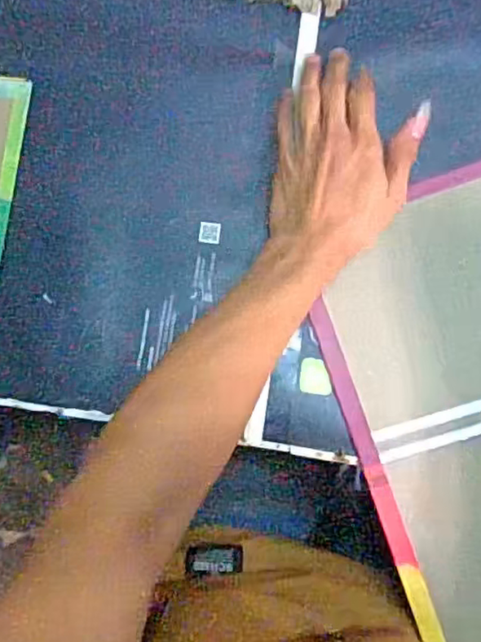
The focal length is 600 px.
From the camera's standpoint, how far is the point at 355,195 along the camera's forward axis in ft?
1.41

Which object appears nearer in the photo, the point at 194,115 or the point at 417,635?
the point at 417,635

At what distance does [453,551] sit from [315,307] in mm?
202

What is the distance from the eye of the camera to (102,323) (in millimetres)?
472

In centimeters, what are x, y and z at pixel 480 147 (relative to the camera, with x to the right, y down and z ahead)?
(18.9, -13.9, 48.6)

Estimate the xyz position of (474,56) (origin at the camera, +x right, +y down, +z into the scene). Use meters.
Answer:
(0.187, -0.213, 0.489)

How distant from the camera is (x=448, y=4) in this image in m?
0.49

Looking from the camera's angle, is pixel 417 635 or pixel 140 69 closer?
pixel 417 635

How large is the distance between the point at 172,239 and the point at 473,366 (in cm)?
25.1

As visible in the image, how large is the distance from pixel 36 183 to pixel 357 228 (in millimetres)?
261

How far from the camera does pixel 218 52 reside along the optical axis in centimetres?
49.2

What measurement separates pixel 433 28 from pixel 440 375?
0.28 meters

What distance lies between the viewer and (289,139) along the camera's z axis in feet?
1.49

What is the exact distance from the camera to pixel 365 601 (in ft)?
1.46

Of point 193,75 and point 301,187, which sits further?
point 193,75

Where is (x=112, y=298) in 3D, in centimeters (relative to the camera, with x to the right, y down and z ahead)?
(-10.4, -1.9, 47.4)

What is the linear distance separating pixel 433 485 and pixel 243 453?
5.54 inches

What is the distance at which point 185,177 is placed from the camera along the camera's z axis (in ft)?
1.59

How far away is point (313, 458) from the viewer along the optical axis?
1.505ft

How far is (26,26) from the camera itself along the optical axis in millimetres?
487

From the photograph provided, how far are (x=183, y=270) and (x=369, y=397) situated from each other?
171 mm
